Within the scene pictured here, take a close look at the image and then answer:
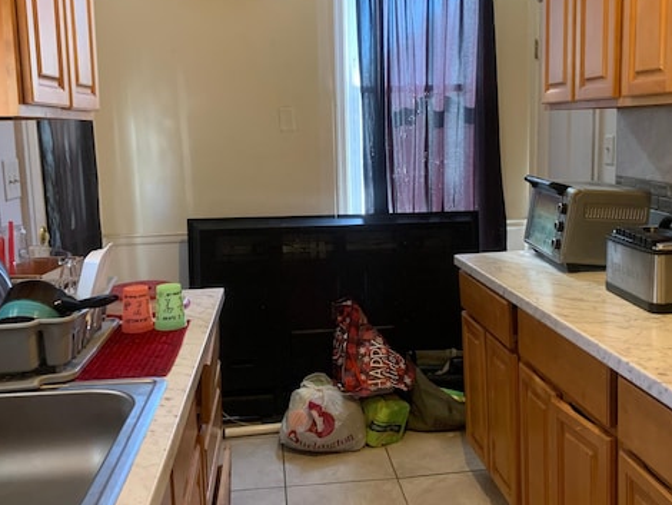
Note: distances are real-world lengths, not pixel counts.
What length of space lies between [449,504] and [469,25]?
84.7 inches

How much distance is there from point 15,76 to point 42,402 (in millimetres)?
674

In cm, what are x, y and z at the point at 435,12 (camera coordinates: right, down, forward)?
(47, -113, 338)

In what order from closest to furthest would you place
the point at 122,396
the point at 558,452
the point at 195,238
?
the point at 122,396 < the point at 558,452 < the point at 195,238

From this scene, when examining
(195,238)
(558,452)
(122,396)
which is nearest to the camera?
(122,396)

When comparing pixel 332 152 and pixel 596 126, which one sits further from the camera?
pixel 332 152

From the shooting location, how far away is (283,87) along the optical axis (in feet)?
11.4

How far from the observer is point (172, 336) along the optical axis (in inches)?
70.2

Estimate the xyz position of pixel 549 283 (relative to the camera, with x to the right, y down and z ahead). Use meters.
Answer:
(0.65, 0.10, 2.21)

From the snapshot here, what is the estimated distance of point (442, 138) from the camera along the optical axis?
3502 mm

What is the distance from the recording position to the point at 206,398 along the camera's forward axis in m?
1.82

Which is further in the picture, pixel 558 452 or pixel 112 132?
pixel 112 132

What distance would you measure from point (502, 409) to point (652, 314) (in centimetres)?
73

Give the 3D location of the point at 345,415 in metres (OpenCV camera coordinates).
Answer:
(0.04, 0.67, 3.01)

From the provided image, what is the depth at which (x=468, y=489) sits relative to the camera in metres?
2.74

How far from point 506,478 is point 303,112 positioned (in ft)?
6.33

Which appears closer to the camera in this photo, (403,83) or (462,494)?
(462,494)

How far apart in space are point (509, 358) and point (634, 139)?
995 mm

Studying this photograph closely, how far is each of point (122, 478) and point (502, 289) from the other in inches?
57.2

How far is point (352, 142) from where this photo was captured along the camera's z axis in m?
3.55

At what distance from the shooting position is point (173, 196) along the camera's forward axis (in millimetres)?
3504

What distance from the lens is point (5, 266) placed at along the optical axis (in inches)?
81.8

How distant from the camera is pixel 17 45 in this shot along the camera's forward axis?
154 centimetres
